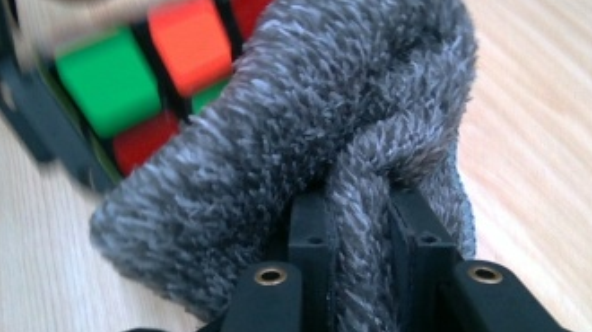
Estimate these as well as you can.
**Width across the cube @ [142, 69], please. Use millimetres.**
20 millimetres

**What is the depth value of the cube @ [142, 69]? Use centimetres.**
10.4 centimetres

